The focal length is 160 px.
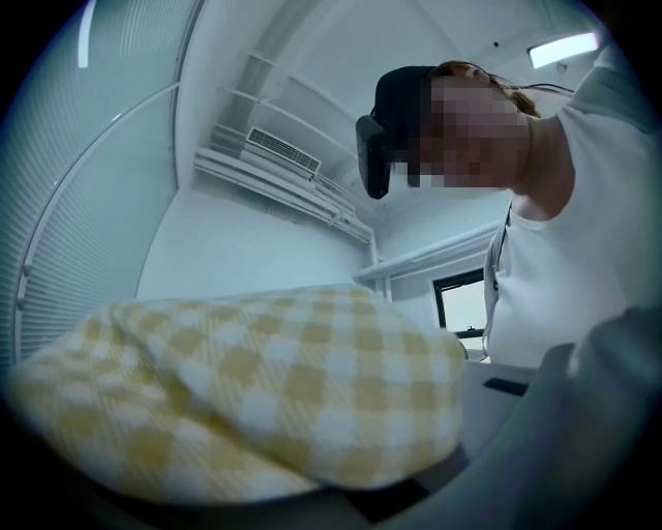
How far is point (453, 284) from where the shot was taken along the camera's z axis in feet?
6.57

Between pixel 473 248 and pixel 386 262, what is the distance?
128.5cm

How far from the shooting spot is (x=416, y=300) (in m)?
2.26

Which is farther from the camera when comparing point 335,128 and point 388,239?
point 388,239

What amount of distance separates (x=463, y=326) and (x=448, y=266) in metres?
0.93

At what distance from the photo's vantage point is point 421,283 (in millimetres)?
2285

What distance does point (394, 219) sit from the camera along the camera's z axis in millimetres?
2784

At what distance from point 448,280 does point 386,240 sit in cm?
126.7

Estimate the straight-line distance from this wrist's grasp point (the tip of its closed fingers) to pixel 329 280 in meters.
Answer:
2.32

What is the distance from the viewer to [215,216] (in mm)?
1568

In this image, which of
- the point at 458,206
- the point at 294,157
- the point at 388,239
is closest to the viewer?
the point at 294,157

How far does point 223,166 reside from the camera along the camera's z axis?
141.7 centimetres

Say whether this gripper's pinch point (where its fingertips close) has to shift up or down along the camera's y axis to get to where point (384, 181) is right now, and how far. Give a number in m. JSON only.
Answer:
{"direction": "up", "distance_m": 0.169}

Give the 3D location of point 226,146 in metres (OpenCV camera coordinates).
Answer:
(-1.375, -1.510, 1.491)

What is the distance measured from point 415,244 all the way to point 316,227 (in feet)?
5.47

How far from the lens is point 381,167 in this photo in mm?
189

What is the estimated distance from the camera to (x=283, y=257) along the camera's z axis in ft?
6.68

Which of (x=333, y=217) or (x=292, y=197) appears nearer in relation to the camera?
(x=292, y=197)

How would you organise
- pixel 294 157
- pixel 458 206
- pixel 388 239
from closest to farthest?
pixel 294 157 < pixel 458 206 < pixel 388 239

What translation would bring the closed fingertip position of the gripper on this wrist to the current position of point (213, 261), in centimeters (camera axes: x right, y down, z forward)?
(-127.4, -7.8, 131.2)

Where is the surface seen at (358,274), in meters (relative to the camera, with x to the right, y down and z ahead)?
(0.449, 0.197, 2.730)

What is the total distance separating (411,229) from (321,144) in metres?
1.96

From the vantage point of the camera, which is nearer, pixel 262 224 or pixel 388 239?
pixel 262 224

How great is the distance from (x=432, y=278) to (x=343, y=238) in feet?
5.67

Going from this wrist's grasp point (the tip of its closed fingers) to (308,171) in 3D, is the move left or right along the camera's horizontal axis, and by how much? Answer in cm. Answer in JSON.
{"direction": "left", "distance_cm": 30.0}

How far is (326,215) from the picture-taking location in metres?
2.32

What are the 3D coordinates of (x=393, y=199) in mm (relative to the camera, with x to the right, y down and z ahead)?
(1168, -1247, 2780)
